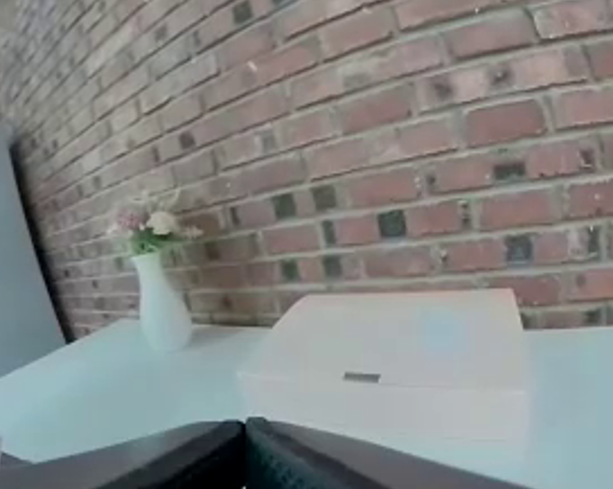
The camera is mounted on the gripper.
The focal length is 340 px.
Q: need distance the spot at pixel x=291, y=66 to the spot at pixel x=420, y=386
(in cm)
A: about 51.2 centimetres
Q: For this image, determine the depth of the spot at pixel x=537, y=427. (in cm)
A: about 30.2 centimetres
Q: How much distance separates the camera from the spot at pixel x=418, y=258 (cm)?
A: about 55.0 centimetres
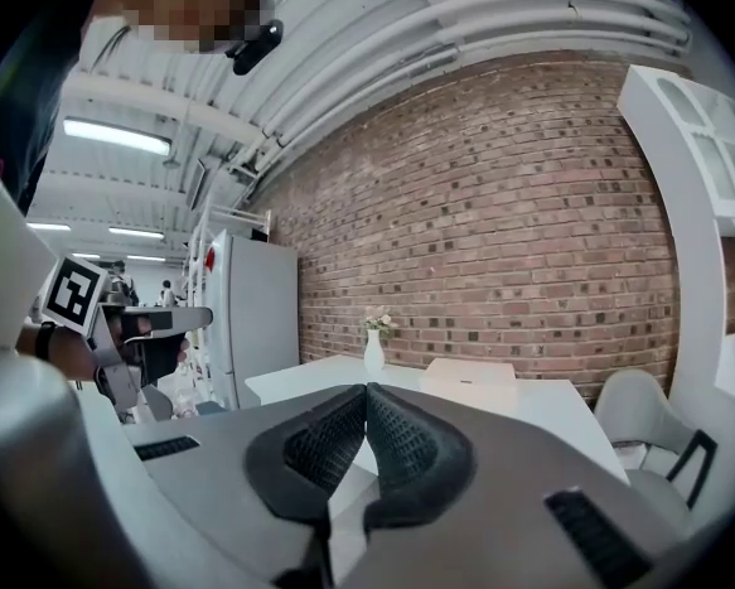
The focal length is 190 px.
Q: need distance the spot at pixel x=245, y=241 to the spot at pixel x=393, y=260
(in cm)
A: about 95.6 centimetres
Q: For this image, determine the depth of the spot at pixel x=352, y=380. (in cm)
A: about 83.5 centimetres
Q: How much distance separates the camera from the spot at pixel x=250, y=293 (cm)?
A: about 111.8 centimetres
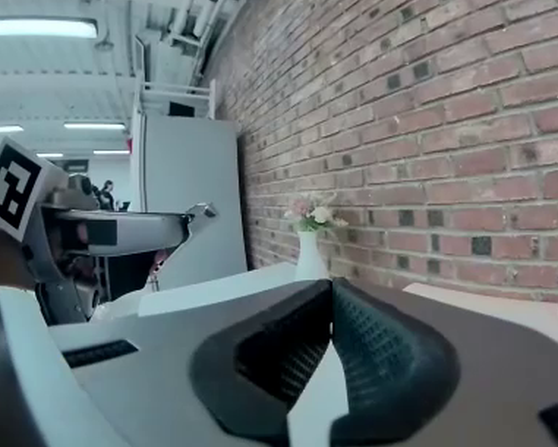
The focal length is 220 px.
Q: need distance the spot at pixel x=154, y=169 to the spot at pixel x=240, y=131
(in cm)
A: about 60.6 centimetres
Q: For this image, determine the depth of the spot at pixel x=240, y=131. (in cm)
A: about 141.5 centimetres
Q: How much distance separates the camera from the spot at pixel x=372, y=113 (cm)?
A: about 53.1 centimetres
